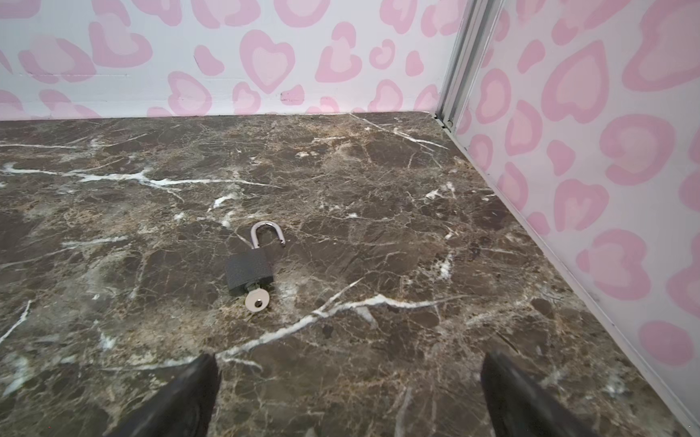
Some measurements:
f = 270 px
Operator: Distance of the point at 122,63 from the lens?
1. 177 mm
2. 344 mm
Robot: 2. 344 mm
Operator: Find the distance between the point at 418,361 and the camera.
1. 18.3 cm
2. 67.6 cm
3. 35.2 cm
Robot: 1. 18.3 cm
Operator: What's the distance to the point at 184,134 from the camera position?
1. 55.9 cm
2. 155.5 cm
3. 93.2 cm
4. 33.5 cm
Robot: 4. 33.5 cm
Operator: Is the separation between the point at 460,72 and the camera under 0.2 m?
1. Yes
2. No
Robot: 2. No
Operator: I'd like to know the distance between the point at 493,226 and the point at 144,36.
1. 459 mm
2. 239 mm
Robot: 1. 459 mm
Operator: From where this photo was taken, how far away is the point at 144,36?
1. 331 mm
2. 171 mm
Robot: 1. 331 mm
